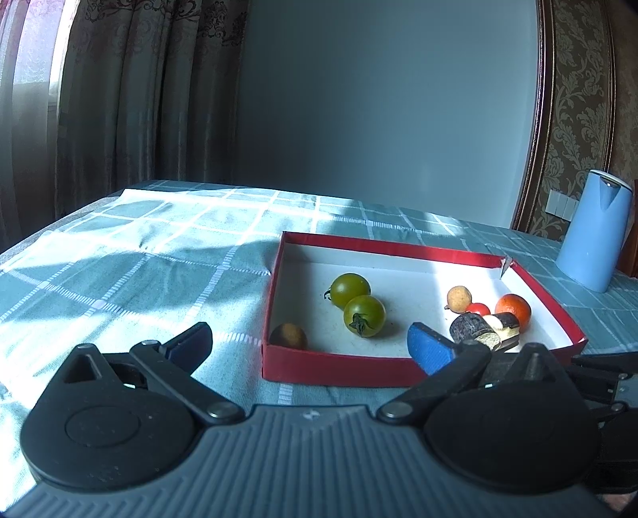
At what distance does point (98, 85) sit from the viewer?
0.579 m

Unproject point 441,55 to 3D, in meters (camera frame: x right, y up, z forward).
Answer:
(0.499, 0.757, 0.877)

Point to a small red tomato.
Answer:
[477,309]

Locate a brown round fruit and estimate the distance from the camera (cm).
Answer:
(288,337), 19.3 cm

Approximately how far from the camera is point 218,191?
0.590 metres

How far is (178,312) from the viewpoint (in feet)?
0.756

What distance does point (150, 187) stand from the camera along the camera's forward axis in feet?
1.873

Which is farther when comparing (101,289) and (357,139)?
(357,139)

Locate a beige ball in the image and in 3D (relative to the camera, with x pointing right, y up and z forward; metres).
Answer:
[459,298], at (0.150, -0.046, 0.273)

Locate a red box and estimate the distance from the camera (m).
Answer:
[339,365], 0.172 m

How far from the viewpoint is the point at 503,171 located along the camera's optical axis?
94.7 centimetres

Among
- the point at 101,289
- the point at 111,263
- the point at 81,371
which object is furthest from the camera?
the point at 111,263

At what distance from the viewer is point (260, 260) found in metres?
0.334

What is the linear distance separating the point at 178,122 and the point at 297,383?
0.964 meters

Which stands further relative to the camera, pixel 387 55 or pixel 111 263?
pixel 387 55

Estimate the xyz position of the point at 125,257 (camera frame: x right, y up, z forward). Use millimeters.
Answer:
(-213, -5, 292)

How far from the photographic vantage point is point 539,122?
75.0 cm

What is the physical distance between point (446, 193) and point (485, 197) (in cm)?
16.4

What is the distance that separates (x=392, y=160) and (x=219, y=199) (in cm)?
78.6

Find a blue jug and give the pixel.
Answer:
(594, 235)

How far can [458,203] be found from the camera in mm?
1057

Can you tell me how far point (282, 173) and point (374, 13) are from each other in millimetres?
806
